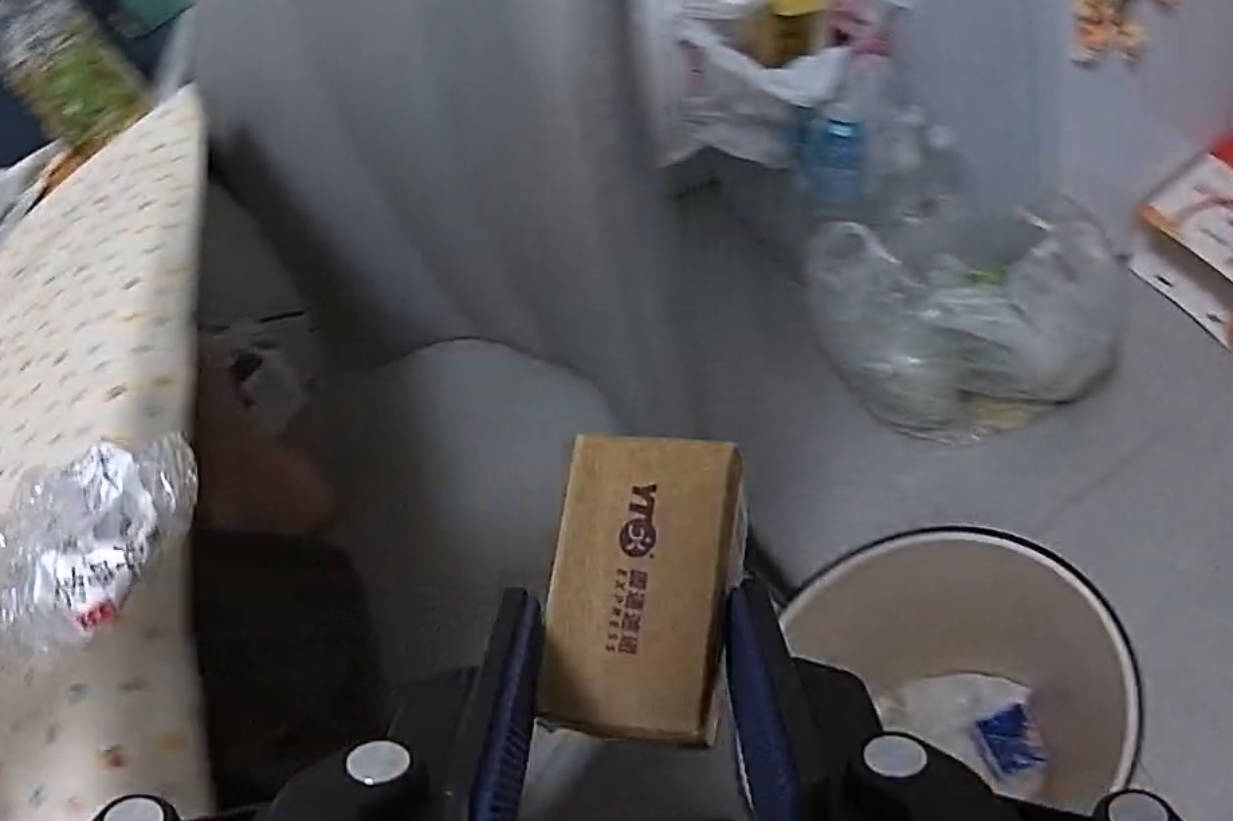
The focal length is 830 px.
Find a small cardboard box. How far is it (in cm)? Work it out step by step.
Location: (652, 525)
Edges: (617, 737), (668, 439)
Span in the image = √((668 − 617)² + (737 − 439)²) = 302 px
Physical span ≈ 4.5 cm
Depth = focal length × physical span ÷ span in the image = 830 × 4.5 ÷ 302 = 12.4 cm
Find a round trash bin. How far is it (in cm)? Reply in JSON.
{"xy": [921, 603], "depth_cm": 53.8}
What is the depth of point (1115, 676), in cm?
40.0
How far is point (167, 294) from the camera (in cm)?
38.3
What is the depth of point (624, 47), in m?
0.313
